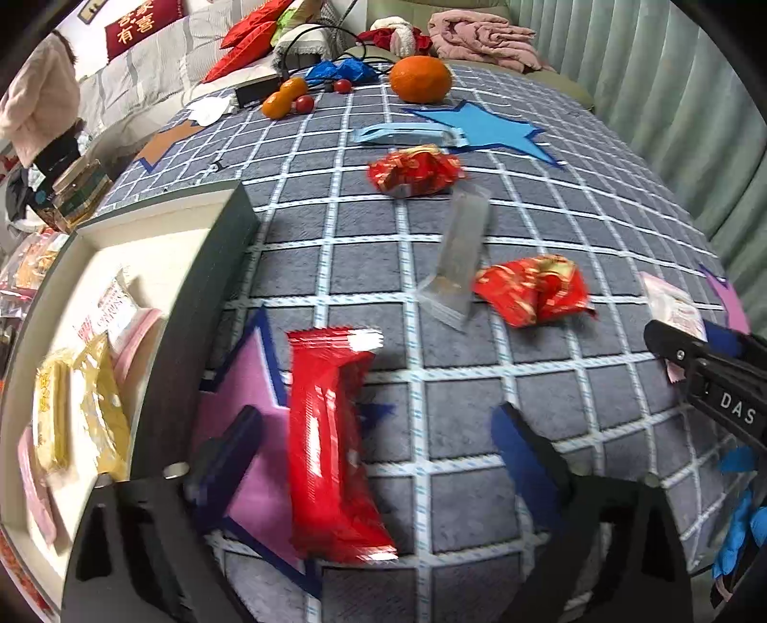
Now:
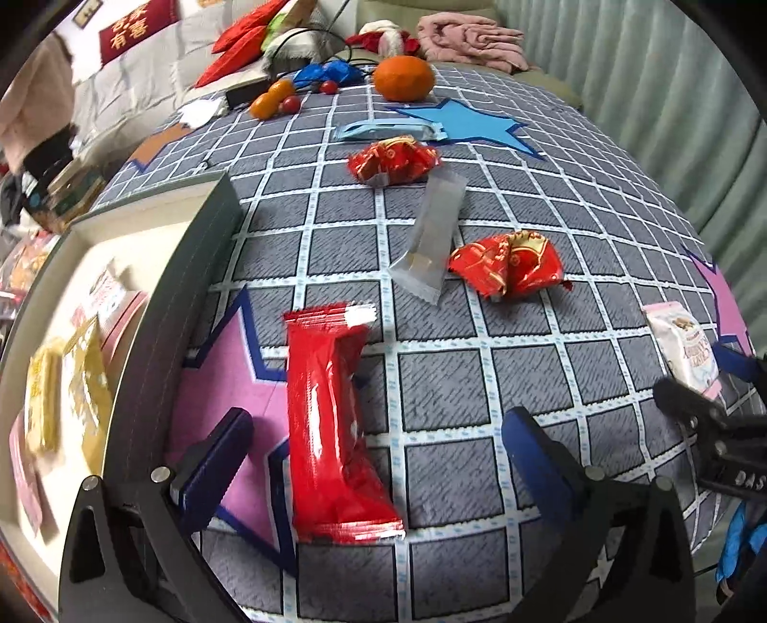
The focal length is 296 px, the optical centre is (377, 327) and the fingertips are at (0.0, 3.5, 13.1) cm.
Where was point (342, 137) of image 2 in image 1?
[359, 141]
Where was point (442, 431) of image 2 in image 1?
[466, 460]
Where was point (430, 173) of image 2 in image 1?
[454, 186]
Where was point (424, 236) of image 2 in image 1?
[451, 257]
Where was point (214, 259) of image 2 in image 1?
[229, 273]
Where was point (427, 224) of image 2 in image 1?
[454, 244]
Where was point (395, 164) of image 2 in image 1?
[418, 175]
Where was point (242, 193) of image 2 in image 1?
[256, 201]
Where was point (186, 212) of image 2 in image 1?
[198, 219]
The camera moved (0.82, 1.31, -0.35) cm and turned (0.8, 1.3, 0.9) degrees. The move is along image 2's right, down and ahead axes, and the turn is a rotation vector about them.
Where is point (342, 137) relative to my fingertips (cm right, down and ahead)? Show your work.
Match in image 1: (359, 141)
Lens distortion: too large to triangulate
Depth ≈ 20.9 cm
Right of the camera ≈ -2.9 cm
Down from the camera ≈ -15.9 cm
From the fingertips = (right, down, depth) - fingertips = (-2.9, -15.9, 20.9) - (0.0, 3.5, 13.1) = (-2.9, -19.4, 7.8) cm
Between the fingers? no
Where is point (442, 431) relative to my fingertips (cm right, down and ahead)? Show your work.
Match in image 1: (466, 460)
Lens distortion: too large to triangulate
Depth ≈ 10.7 cm
Right of the camera ≈ 2.5 cm
Down from the camera ≈ 4.0 cm
From the fingertips = (right, down, depth) - fingertips = (2.5, 4.0, 10.7) - (0.0, 3.5, 13.1) = (2.5, 0.5, -2.4) cm
Between the fingers? maybe
